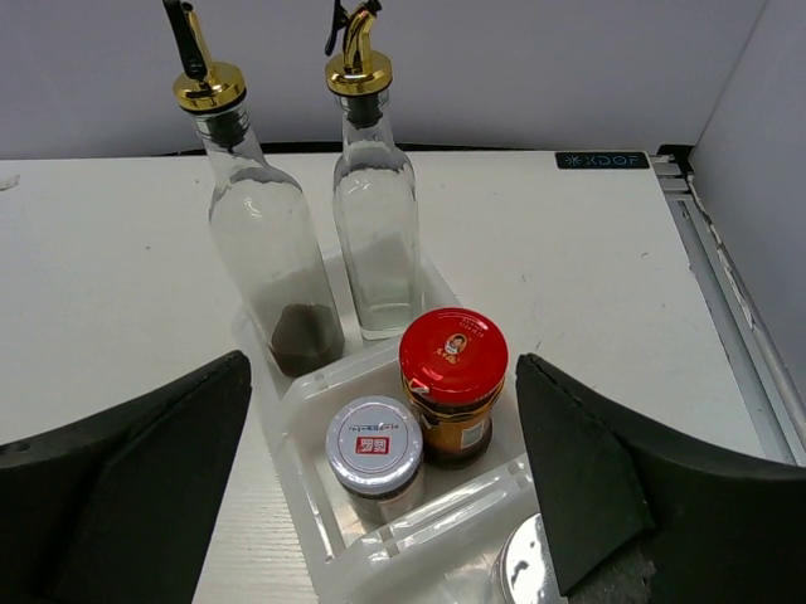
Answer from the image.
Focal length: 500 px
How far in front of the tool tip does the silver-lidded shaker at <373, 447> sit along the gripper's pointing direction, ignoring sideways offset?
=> 0.045 m
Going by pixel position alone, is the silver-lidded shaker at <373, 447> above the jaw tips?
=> no
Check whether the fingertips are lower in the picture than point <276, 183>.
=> yes
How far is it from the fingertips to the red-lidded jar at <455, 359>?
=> 0.148 m
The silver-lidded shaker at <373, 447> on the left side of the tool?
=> yes
